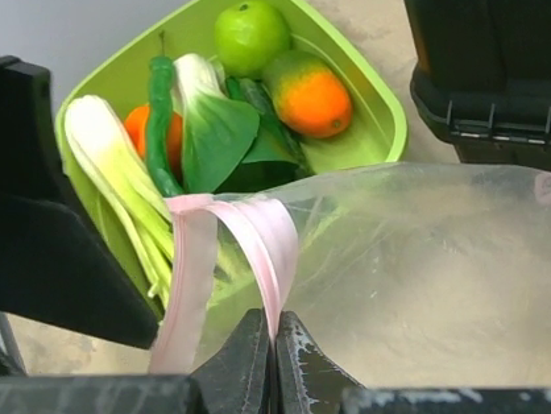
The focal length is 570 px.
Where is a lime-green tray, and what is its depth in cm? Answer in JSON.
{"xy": [375, 140], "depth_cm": 49.1}
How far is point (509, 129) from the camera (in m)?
0.324
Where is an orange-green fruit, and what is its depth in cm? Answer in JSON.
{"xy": [305, 86], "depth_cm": 50.2}
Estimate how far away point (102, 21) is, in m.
0.649
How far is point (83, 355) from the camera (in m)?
0.513
